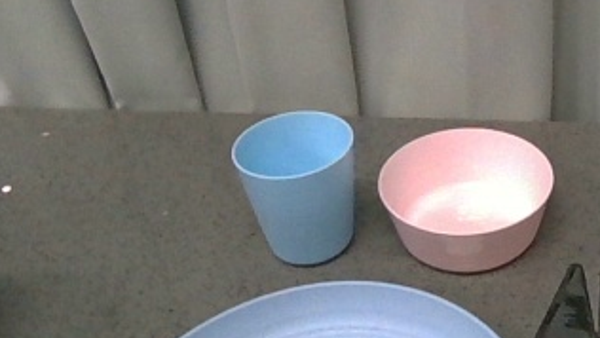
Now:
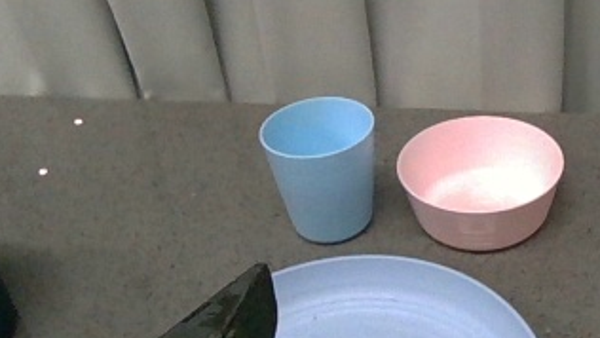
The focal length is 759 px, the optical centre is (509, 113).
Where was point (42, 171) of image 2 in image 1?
[6, 189]
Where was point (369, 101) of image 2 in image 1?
[349, 111]
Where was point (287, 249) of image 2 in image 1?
[264, 272]
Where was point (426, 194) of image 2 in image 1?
[408, 213]
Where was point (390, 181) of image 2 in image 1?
[372, 197]
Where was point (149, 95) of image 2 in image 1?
[120, 105]
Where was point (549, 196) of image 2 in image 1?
[539, 214]
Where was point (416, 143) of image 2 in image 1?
[399, 158]
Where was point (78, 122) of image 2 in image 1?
[46, 134]
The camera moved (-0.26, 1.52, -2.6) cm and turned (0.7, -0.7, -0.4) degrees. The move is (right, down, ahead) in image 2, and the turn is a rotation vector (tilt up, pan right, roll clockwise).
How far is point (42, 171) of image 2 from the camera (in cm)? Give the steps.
Match in image 1: (6, 189)
Lens distortion: too large to triangulate
Depth: about 61.9 cm
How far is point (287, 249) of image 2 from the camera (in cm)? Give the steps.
Match in image 1: (264, 272)
Lens distortion: small
With the camera's turn undone = (264, 272) rotated by (-0.7, 0.7, 0.4) degrees = (272, 279)
Parallax in y = 279 - 249 = 30 px
Pixels from centre = 279 - 113 = 166 px
Depth = (focal length * move down - pixels from centre * move ahead) / parallax = (759 * 1.52 - 166 * (-2.6)) / 30 = (1153.68 - (-431.6)) / 30 = 1585.28 / 30 = 52.8 cm
